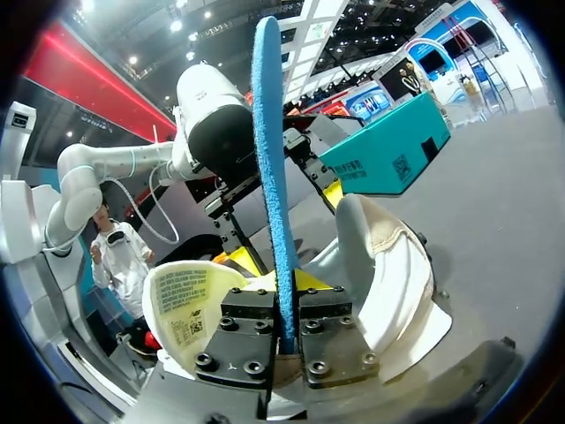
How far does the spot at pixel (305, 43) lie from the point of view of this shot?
~5.32 m
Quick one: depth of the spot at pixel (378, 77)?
~5.56 m
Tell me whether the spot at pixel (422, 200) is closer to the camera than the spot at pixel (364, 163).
yes
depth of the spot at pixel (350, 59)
~6.38 m
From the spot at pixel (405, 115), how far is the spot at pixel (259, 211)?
~2.36 m
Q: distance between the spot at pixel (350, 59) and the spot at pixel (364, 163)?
~9.37 m
